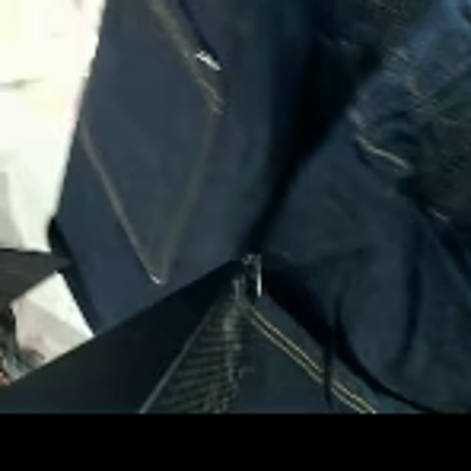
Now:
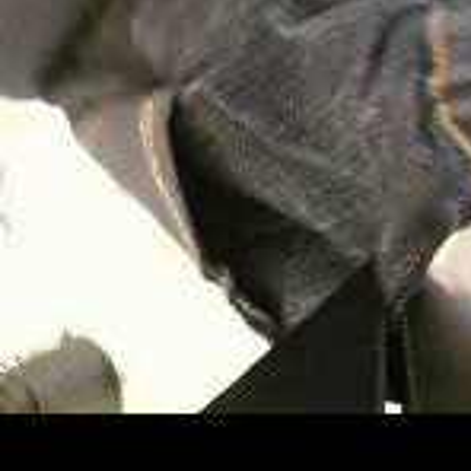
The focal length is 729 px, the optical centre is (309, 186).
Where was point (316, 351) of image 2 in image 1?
on the gripper
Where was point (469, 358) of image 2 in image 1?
on the gripper
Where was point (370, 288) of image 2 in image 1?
on the gripper
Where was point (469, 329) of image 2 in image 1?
on the gripper
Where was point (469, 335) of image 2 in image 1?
on the gripper
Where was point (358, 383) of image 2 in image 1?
on the gripper
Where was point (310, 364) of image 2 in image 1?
on the gripper
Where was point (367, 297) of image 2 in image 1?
on the gripper
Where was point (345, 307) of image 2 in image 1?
on the gripper
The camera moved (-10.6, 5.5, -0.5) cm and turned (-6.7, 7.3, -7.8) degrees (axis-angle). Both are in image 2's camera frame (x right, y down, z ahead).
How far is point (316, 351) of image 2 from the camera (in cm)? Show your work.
Same point in image 1: it moves with the camera, so can't triangulate
Estimated depth ≈ 11.5 cm
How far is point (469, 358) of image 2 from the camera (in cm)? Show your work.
Same point in image 1: it moves with the camera, so can't triangulate
Estimated depth ≈ 11.3 cm
